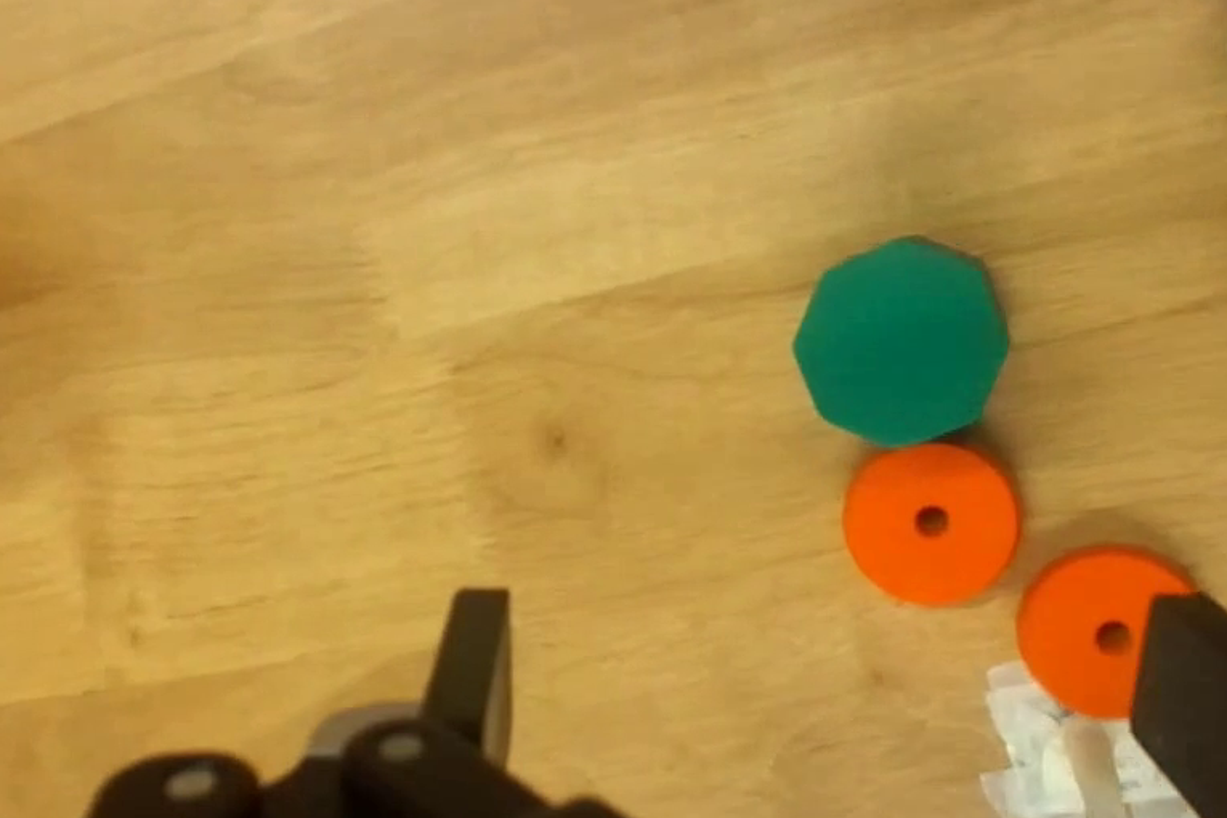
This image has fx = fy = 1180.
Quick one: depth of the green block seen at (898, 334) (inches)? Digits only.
8.6
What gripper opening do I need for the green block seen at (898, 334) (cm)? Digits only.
3.7
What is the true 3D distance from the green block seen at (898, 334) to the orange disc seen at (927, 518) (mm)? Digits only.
55
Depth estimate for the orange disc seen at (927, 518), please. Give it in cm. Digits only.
25.7
